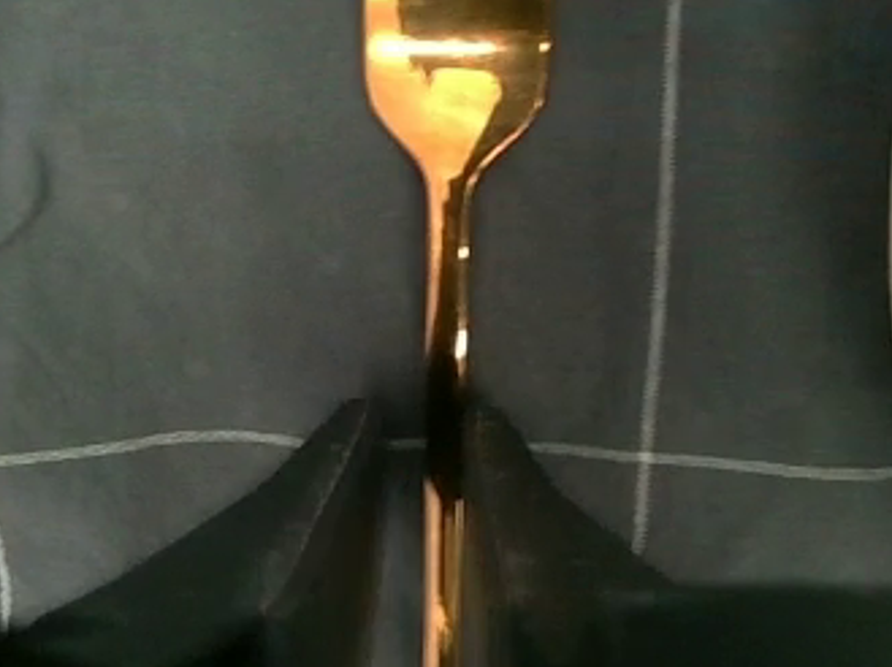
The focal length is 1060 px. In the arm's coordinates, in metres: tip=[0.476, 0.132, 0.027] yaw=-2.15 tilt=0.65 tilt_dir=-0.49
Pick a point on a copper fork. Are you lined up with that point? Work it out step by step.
Copper fork: at (454, 47)
Spot straight below the gripper: (424, 428)
Gap right in the picture ≈ 0.004 m
Gap up in the picture ≈ 0.052 m
Picture right, in the arm's axes = (cos(yaw), sin(yaw)) = (cos(-2.15), sin(-2.15)) = (-0.547, -0.837)
Picture up, in the arm's axes = (-sin(yaw), cos(yaw)) = (0.837, -0.547)
Move = gap right * picture right + gap up * picture up = 0.004 * (-0.547, -0.837) + 0.052 * (0.837, -0.547) = (0.041, -0.032) m
Goal = tip + move = (0.476, 0.132) + (0.041, -0.032) = (0.517, 0.100) m
Length of the move = sqrt(0.041^2 + (-0.032)^2) = 0.052 m
Lined up (within 0.02 m)? 0.052 >= 0.02, so no
